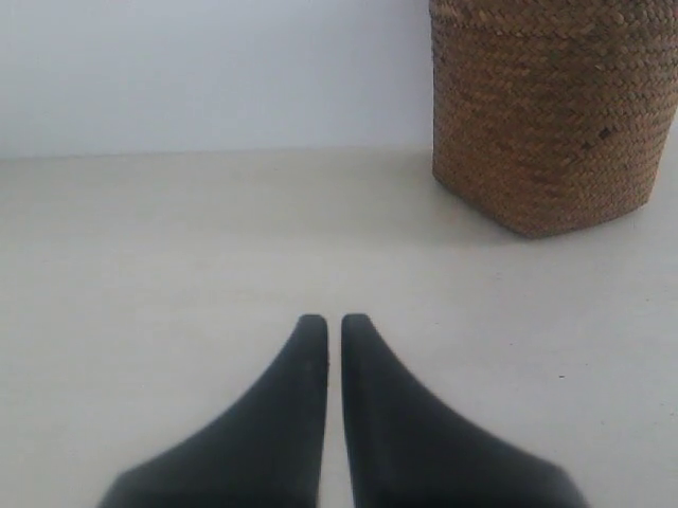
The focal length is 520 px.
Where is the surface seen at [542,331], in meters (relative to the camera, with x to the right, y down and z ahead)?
(0.151, 0.075, 0.386)

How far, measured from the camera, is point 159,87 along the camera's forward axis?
64.1cm

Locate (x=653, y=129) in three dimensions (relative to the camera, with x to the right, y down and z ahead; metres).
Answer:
(0.262, -0.084, 0.437)

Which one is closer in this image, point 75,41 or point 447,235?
point 447,235

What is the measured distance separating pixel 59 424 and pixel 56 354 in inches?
2.74

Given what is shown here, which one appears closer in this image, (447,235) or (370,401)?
(370,401)

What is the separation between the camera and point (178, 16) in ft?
1.96

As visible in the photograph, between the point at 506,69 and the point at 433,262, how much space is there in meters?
0.17

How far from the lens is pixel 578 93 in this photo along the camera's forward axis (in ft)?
1.31

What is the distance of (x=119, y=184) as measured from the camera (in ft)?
2.02

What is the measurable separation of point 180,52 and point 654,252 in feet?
1.77

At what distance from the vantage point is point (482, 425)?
0.32 meters

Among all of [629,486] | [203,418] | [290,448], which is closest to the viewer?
[290,448]

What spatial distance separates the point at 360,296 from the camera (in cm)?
42.7

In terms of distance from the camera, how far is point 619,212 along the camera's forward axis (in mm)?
497

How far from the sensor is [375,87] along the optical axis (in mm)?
644

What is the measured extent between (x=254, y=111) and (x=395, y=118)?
0.18 m

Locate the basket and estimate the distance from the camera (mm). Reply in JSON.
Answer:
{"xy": [551, 116], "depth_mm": 417}
